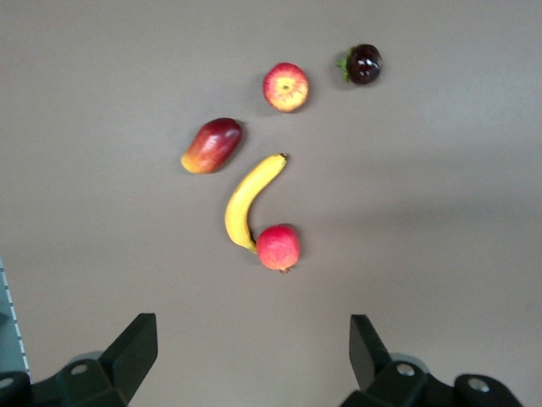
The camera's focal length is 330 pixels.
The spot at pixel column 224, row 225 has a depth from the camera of 631 millimeters.
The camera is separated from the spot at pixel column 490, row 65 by 543 millimeters.
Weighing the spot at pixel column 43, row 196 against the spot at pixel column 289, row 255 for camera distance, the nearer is the spot at pixel column 289, row 255.
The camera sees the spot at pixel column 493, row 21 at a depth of 531 millimeters.
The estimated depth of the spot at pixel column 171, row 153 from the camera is 613 millimeters.
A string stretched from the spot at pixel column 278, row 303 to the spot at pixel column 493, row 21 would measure 616 millimeters.
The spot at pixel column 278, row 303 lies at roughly 652 millimeters from the camera.
